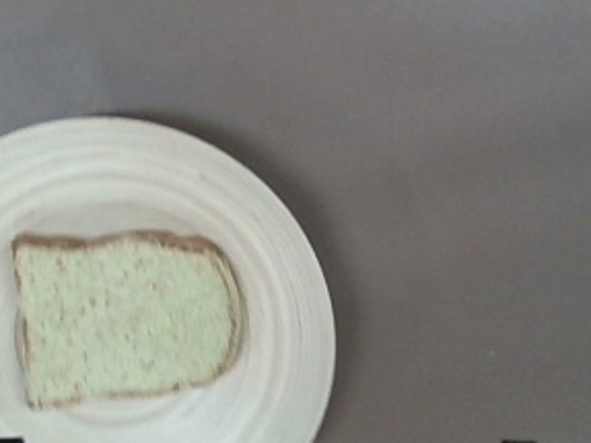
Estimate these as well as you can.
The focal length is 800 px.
Find the distance between point [159, 40] and the camera. Answer in m.
0.54
How far is point [163, 5] away from point [159, 40], in m?
0.02
What's the length of the vector from point [468, 134] to point [396, 194], in m?
0.07
How far away does point [396, 194] sit from the point where this was shot, in m?
0.56
does point [93, 435] exceed 0.4 meters in distance from the camera
yes
Find the distance between point [192, 93] and the camera. Answer in m.
0.55
